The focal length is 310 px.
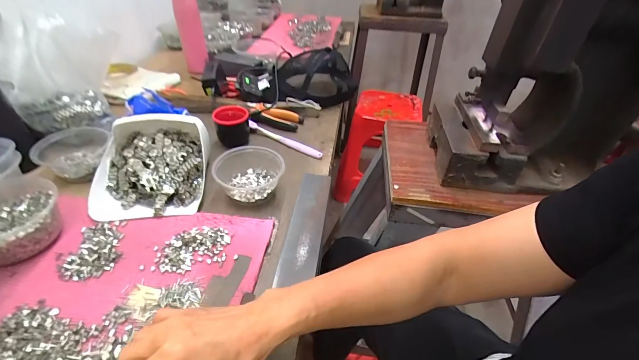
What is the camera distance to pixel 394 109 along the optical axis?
4.456ft

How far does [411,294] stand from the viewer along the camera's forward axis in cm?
31.7

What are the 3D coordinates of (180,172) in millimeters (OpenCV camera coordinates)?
(-210, -11, 468)

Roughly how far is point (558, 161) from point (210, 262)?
618 millimetres

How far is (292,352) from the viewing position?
0.321m

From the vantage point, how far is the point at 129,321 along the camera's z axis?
1.071ft

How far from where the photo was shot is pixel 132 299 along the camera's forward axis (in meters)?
0.346

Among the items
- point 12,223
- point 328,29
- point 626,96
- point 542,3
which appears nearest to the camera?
point 12,223

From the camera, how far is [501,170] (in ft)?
1.804

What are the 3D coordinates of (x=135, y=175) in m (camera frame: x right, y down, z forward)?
(-0.275, -0.007, 0.462)

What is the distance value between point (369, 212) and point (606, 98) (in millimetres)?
616

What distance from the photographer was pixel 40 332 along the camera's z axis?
1.016 ft

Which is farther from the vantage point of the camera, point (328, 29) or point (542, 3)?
point (328, 29)

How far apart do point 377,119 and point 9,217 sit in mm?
1143

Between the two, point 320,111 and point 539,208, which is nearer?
point 539,208

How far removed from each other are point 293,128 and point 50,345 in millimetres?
482

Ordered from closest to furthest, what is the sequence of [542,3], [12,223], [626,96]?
1. [12,223]
2. [542,3]
3. [626,96]

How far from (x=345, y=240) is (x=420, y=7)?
1306 millimetres

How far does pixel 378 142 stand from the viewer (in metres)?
1.603

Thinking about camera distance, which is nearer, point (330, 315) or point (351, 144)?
point (330, 315)

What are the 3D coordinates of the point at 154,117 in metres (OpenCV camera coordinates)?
(-0.262, -0.099, 0.491)

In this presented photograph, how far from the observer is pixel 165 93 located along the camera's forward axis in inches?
28.90

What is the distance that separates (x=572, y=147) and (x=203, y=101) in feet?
2.383
